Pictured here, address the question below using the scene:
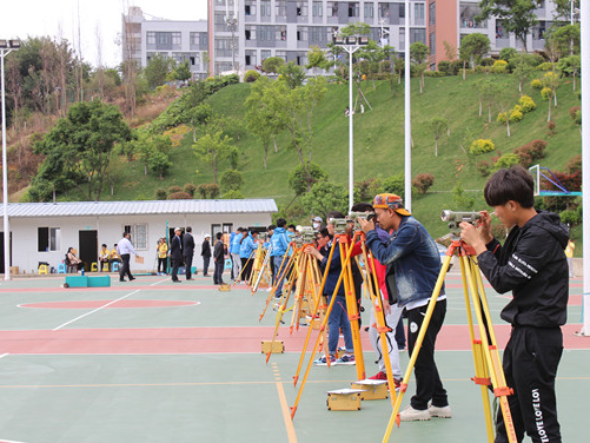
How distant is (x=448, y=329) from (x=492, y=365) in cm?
1022

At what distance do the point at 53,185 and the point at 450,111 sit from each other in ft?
109

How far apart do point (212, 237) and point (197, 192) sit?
1843 centimetres

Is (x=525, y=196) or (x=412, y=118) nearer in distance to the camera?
(x=525, y=196)

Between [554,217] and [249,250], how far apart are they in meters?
23.4

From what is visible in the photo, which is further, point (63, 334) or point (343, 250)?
point (63, 334)

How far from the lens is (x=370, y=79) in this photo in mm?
76732

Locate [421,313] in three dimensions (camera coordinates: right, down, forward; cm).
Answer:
(115, 85, 693)

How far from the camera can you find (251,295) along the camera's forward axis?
23.2 metres

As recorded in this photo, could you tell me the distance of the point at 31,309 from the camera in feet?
63.0

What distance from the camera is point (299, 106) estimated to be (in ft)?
192

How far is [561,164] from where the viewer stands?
4592 cm

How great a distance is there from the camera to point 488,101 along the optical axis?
197ft

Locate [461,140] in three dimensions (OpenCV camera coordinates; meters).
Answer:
(12.86, -6.25, 58.56)

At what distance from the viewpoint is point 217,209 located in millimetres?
40063

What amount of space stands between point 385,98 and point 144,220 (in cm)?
3821

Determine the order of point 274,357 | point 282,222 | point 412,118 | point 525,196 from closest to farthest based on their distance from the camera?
point 525,196 → point 274,357 → point 282,222 → point 412,118

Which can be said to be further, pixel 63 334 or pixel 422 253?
pixel 63 334

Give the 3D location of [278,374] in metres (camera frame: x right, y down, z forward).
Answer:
(-0.21, 1.95, 9.71)

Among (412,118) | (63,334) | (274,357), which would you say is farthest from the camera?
(412,118)

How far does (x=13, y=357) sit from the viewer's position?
37.3ft

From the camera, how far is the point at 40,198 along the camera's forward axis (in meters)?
59.8

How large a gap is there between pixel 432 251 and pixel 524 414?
2943 mm
